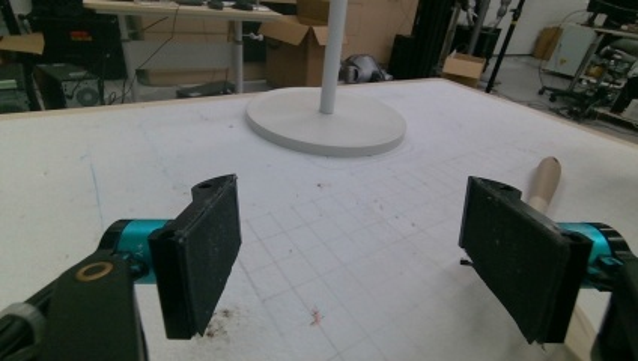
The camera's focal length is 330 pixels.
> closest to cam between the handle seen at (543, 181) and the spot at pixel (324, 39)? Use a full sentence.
Looking at the handle seen at (543, 181) and the spot at pixel (324, 39), what sits nearer the lens is the handle seen at (543, 181).
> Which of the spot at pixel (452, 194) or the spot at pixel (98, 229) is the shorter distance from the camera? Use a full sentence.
In the depth comparison of the spot at pixel (452, 194) and the spot at pixel (98, 229), the closer one is the spot at pixel (98, 229).
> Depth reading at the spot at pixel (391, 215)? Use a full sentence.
In this image, the depth of the spot at pixel (391, 215) is roughly 274 mm.
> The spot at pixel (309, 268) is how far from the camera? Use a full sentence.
In this image, the depth of the spot at pixel (309, 268) is roughly 215 mm.
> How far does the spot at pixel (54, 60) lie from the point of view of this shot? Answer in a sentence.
The camera's distance to the spot at pixel (54, 60) comes out to 2140 mm.
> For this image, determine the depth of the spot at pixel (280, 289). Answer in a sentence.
The camera's distance to the spot at pixel (280, 289) comes out to 198 mm.
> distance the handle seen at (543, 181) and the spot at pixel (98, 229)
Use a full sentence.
The distance of the handle seen at (543, 181) from the spot at pixel (98, 229) is about 389 mm.
